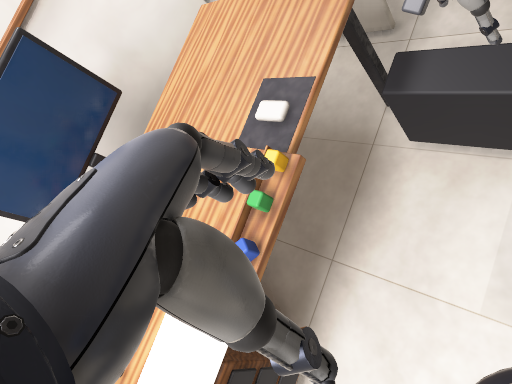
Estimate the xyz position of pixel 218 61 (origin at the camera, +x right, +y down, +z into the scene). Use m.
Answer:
(-0.155, -0.538, 1.416)

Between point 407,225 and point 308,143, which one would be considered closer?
point 407,225

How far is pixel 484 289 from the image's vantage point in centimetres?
123.5

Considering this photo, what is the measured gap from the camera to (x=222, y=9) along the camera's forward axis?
1.539m

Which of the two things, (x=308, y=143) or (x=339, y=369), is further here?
(x=308, y=143)

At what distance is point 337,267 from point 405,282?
0.302m

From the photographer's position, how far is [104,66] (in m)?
1.820

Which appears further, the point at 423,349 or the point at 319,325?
the point at 319,325

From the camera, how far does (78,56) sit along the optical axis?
1722mm

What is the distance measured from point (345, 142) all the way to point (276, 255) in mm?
695

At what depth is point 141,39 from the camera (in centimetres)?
193.5

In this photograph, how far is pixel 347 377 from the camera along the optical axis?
4.621 ft

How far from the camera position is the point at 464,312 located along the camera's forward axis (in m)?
1.248

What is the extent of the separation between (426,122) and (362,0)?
0.819 metres

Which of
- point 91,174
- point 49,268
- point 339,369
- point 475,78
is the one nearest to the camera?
point 49,268

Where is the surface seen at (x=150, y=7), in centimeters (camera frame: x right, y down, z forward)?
(-59.5, -104.1, 193.8)

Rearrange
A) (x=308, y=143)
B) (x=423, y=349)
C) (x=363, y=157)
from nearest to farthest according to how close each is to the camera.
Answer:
(x=423, y=349)
(x=363, y=157)
(x=308, y=143)

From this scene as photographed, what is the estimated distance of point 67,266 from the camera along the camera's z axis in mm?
74

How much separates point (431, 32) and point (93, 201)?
2026mm

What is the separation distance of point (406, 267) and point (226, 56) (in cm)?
113.5

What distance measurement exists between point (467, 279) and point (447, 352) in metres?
0.273

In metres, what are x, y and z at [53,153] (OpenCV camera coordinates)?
(-0.752, -0.143, 1.275)

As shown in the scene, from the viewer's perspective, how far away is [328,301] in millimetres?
1564
